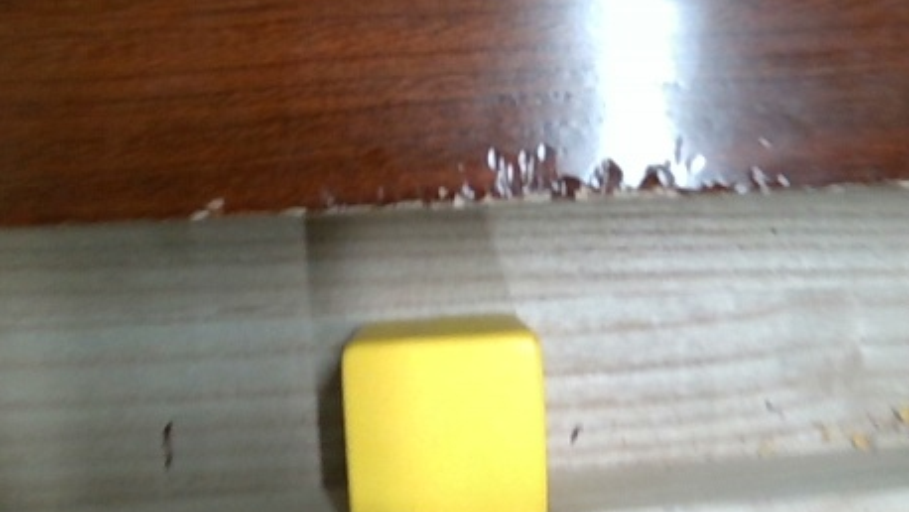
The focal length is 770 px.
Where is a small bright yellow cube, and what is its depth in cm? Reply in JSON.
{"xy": [445, 391], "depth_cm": 18.9}
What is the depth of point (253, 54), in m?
0.141
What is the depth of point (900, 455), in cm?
24.1
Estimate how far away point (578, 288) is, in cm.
23.7
